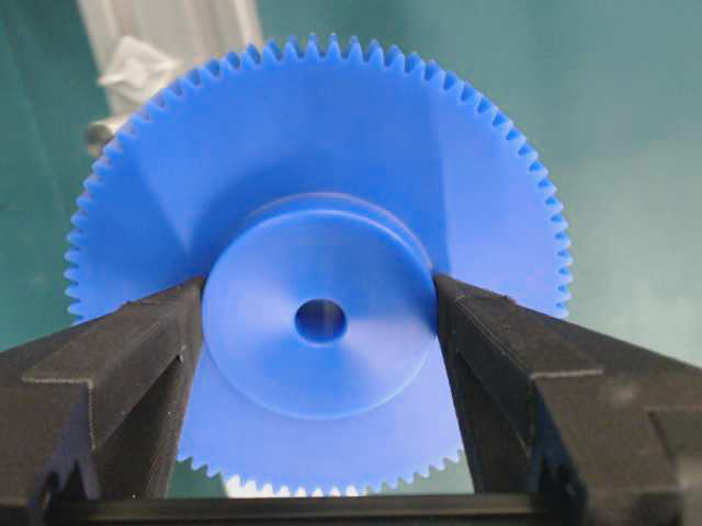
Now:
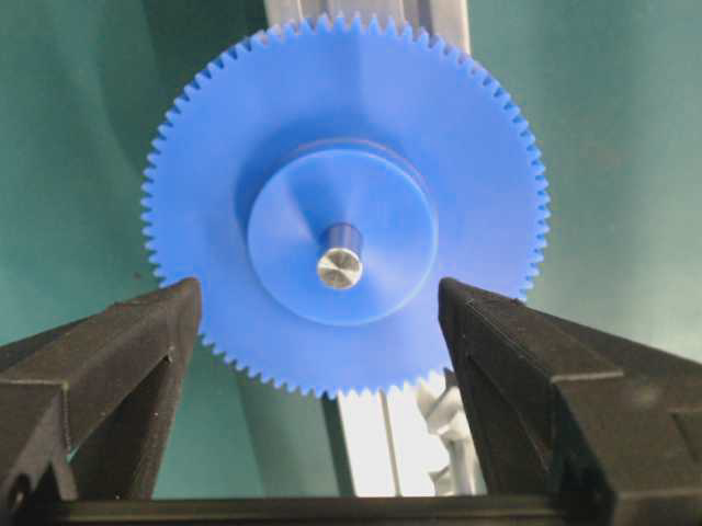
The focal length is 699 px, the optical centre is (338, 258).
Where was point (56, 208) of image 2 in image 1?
out of view
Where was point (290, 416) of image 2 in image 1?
hidden
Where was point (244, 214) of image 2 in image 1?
moved
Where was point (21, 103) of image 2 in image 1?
out of view
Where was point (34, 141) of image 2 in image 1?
out of view
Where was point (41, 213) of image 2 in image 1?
out of view
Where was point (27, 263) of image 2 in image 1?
out of view
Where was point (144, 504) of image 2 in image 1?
on the gripper
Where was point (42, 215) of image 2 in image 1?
out of view
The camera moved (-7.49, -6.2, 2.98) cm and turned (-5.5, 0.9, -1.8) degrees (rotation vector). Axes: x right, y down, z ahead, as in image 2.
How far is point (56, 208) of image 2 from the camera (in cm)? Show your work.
Match in image 1: out of view, so can't triangulate
Depth by eye ≈ 27.3 cm
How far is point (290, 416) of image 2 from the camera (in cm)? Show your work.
Match in image 1: hidden, so can't triangulate
Depth by eye ≈ 30.7 cm
